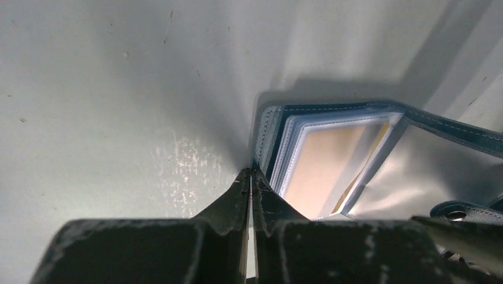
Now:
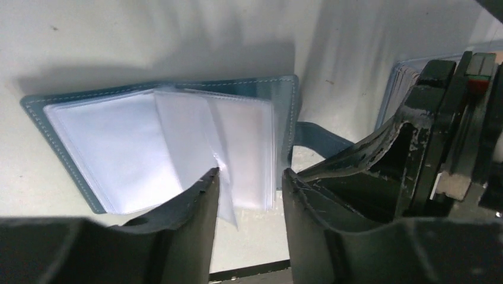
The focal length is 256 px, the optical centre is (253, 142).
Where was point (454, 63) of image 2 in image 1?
moved
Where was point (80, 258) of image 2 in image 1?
on the gripper
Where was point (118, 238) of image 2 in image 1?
on the gripper
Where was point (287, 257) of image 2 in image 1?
hidden
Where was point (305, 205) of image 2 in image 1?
on the gripper
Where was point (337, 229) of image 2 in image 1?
on the gripper
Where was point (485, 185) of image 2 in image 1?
moved
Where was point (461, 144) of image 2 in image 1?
moved
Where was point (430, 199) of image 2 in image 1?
out of view
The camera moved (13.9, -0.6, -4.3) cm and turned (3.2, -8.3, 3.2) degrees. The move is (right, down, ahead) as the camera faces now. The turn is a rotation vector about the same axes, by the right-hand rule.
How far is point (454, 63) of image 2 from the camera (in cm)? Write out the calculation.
In image 1: it moved, so can't triangulate
Depth by eye ≈ 10.8 cm
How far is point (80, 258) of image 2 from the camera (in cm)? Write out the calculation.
In image 1: it moves with the camera, so can't triangulate
Depth by eye ≈ 4.2 cm
